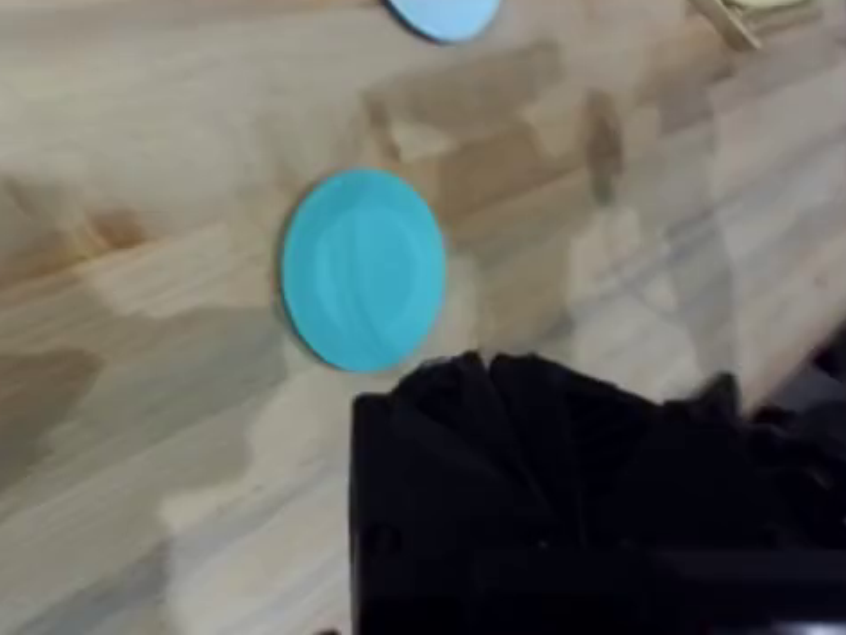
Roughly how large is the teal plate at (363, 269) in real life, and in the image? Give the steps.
True size ≈ 11.4 cm
Edge pixels: (355, 371), (366, 169)
Size in the image = √((366 - 355)² + (371 - 169)²) = 202 px
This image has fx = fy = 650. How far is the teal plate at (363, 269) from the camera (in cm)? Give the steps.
Distance = focal length × true size / size in the image = 650 × 11.4 / 202 = 36.7 cm
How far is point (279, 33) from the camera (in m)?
0.340
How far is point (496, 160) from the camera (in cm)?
43.7
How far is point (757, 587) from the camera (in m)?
0.100
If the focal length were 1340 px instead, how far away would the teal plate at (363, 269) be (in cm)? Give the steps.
Distance = focal length × true size / size in the image = 1340 × 11.4 / 202 = 75.6 cm
